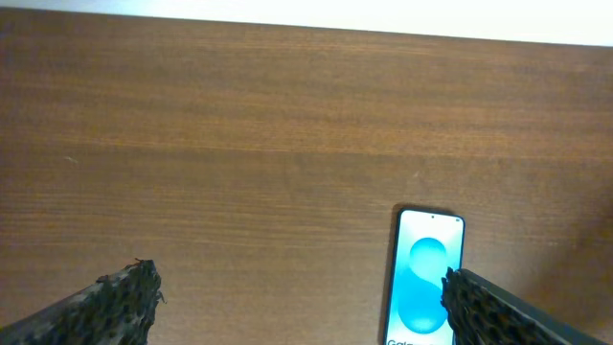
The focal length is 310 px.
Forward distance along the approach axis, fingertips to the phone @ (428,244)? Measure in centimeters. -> about 20.4 centimeters
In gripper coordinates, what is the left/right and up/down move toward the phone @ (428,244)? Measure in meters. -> 0.135 meters right and 0.151 meters down
